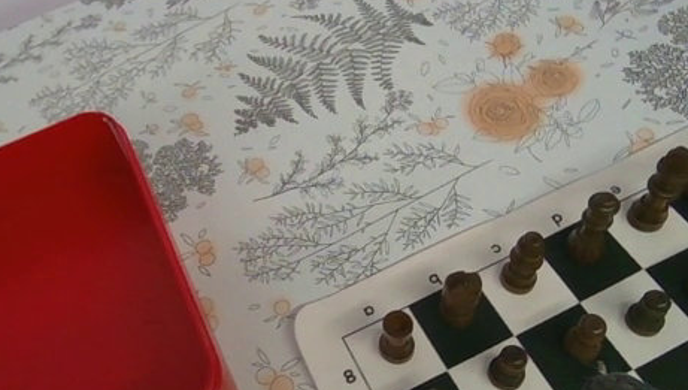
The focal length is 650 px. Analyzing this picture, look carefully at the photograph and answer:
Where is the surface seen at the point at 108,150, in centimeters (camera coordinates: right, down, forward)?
(-13.8, -2.6, 36.2)

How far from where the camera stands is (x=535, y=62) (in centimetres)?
42.2

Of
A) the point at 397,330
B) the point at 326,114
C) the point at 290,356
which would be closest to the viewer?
the point at 397,330

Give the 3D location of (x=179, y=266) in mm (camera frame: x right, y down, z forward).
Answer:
(-76, 33, 291)

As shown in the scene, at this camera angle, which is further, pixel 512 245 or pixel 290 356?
pixel 512 245

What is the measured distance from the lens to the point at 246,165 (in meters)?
0.39

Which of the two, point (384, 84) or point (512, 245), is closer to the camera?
point (512, 245)

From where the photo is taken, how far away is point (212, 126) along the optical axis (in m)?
0.41

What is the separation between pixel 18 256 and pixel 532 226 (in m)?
0.29

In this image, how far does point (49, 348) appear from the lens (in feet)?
1.06

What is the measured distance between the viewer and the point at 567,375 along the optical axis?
1.026ft

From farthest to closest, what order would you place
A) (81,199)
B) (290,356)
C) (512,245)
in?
(81,199), (512,245), (290,356)

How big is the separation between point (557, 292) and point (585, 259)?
0.91 inches

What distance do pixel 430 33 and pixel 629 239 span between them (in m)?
0.18

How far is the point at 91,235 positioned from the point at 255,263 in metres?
0.10

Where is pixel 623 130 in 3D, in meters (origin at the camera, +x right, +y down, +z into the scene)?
(0.157, -0.037, 0.389)

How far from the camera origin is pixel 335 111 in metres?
0.41

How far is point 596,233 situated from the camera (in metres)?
0.33

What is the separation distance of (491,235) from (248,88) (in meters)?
0.18

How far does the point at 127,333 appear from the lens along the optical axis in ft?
1.08

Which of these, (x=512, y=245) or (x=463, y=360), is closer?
(x=463, y=360)

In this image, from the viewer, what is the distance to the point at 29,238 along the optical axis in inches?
14.19

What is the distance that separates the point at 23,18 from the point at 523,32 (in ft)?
1.24
